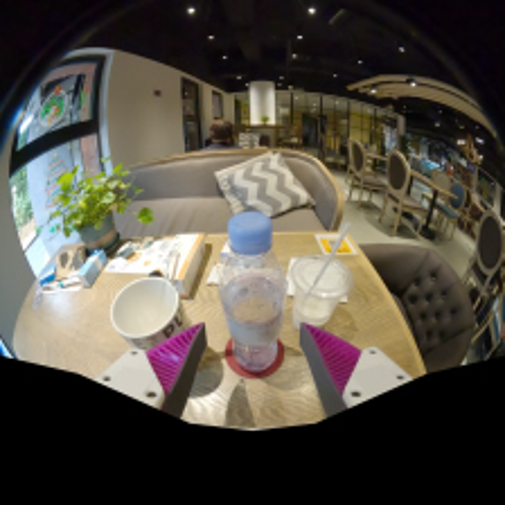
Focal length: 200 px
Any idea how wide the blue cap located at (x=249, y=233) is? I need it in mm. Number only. 30
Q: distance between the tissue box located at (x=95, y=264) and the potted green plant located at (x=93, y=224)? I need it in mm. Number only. 116
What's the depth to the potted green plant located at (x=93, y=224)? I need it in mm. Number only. 412
